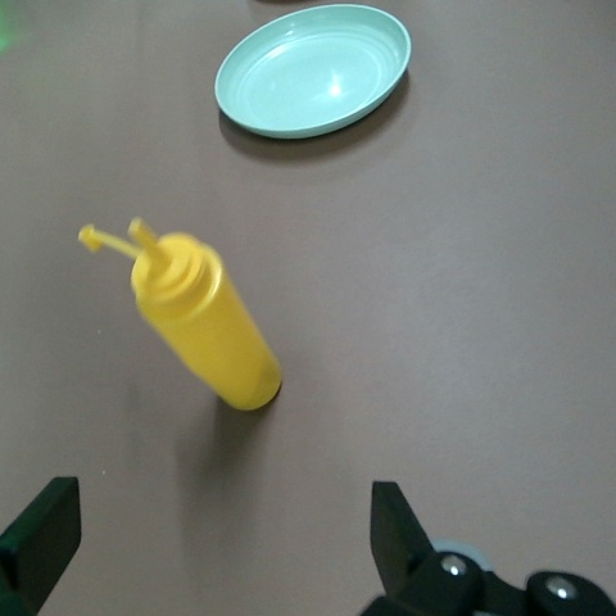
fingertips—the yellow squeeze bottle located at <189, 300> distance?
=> Roughly 104 mm.
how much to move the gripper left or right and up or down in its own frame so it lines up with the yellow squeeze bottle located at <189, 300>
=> Left 24 mm and up 55 mm.
